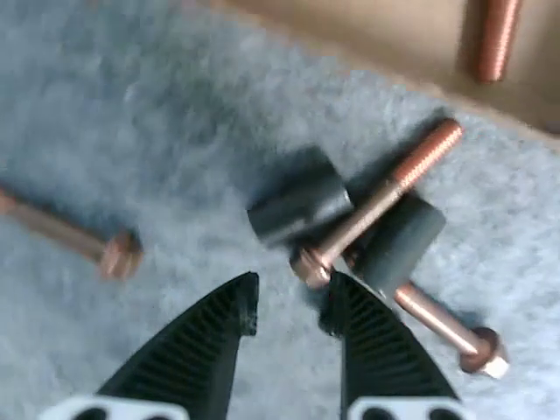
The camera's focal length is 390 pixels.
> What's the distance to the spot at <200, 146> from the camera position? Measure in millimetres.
Maybe 140mm.
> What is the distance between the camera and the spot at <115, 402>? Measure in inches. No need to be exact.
It's 3in away.
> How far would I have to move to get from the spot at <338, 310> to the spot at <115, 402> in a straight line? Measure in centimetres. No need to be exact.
Straight line: 6cm.
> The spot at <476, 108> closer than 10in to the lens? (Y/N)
Y
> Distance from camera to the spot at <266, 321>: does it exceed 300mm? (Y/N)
N
